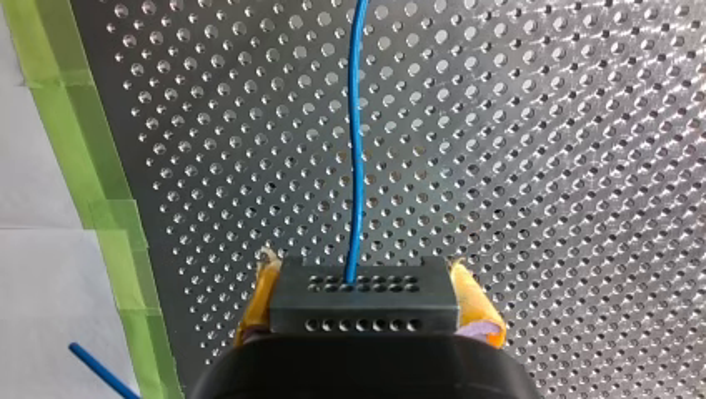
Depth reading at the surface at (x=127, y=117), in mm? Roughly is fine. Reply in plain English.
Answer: The camera is separated from the surface at (x=127, y=117) by 381 millimeters.
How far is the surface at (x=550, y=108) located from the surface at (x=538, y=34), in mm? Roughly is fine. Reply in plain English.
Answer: The estimated distance from the surface at (x=538, y=34) to the surface at (x=550, y=108) is 54 millimeters.
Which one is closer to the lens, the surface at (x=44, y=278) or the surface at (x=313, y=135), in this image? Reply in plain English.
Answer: Measured from the camera, the closer of the surface at (x=44, y=278) and the surface at (x=313, y=135) is the surface at (x=313, y=135).
